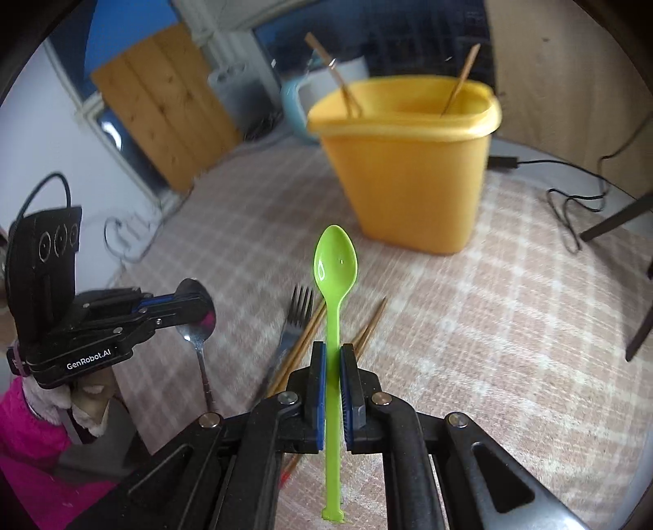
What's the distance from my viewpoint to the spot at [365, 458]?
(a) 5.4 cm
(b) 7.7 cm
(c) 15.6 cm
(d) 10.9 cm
c
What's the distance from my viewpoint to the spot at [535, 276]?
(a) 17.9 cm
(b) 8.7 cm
a
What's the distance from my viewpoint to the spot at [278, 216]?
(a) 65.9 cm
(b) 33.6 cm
b
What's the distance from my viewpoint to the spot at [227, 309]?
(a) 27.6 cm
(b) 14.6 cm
a
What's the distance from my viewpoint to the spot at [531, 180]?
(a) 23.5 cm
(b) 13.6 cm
a
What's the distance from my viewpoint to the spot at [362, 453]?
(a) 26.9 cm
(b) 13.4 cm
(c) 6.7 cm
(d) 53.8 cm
c
